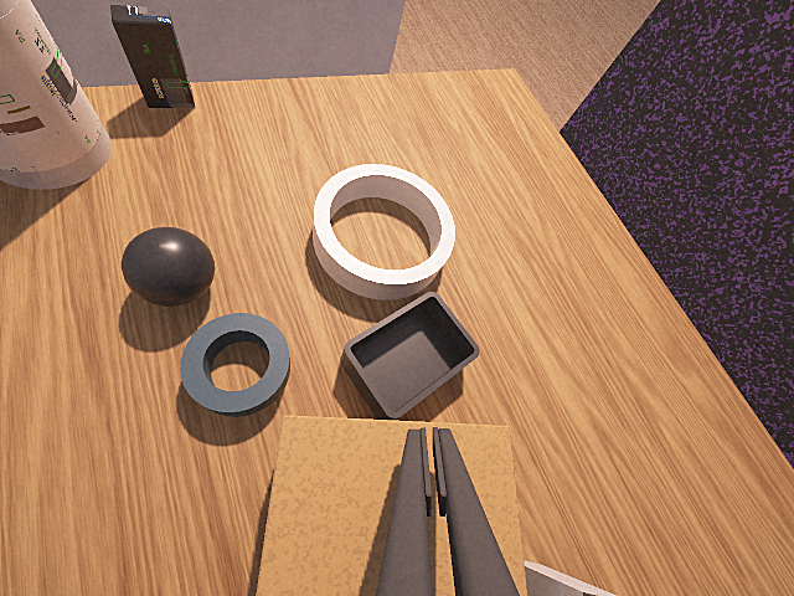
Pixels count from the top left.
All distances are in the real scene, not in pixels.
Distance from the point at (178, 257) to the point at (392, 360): 129 millimetres
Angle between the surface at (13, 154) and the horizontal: 90°
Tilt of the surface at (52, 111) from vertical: 0°
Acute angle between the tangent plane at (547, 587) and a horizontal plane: 90°
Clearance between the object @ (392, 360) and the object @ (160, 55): 217 millimetres
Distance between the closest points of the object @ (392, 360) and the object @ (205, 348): 29 millimetres
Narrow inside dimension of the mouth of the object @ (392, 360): 42 millimetres
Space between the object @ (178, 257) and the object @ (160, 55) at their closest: 124 millimetres
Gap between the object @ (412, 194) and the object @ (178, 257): 60 millimetres
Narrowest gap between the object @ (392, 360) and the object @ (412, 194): 10 millimetres
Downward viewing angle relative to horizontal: 62°
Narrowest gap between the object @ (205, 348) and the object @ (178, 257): 16 millimetres
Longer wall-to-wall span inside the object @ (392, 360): 62 millimetres
